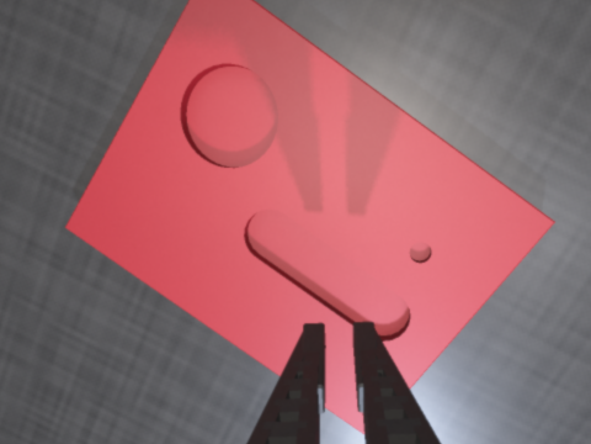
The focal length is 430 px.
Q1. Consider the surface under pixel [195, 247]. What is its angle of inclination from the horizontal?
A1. 0 deg

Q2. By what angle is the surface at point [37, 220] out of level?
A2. 0 deg

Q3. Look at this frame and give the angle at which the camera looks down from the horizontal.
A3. 76 deg

